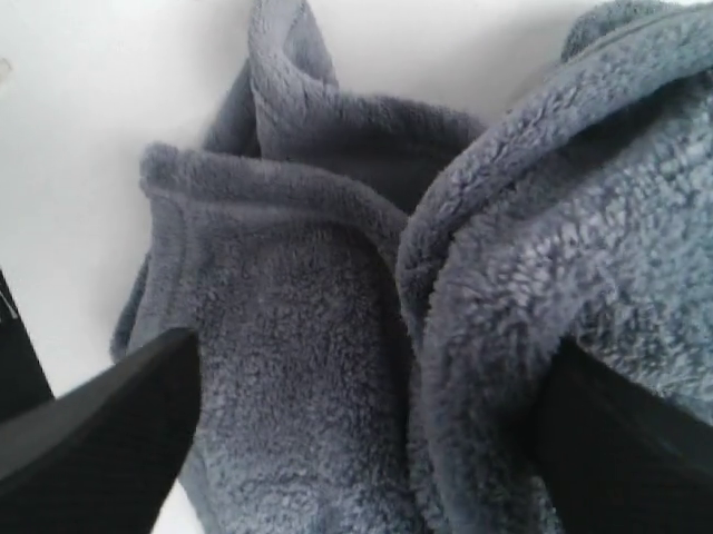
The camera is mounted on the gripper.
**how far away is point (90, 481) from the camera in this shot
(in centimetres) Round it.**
6

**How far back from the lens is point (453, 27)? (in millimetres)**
214

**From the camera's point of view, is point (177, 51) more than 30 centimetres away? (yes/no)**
No.

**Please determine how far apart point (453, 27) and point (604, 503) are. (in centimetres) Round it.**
18

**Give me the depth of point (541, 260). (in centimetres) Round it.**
9

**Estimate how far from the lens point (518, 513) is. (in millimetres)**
100

